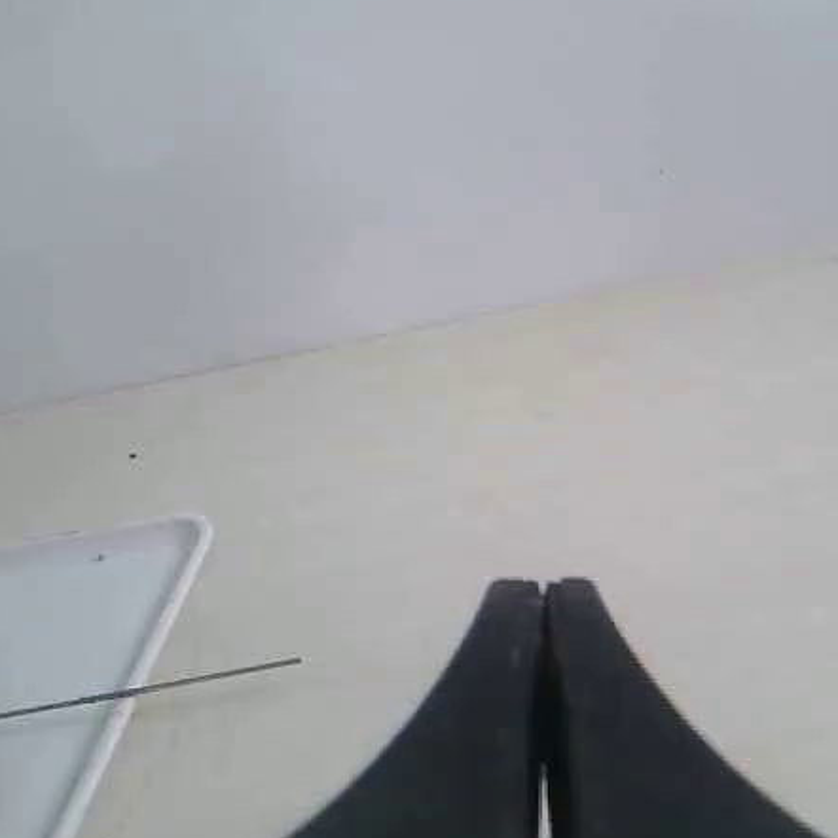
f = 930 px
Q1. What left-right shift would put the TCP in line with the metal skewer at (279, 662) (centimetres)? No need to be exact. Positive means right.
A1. -11

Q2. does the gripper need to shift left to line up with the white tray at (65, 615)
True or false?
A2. True.

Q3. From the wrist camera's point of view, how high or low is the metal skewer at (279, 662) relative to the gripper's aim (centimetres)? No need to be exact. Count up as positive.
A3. -18

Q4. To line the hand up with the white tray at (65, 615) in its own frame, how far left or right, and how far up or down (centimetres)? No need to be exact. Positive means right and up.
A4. -23, -20

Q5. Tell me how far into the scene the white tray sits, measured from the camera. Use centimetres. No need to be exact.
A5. 47

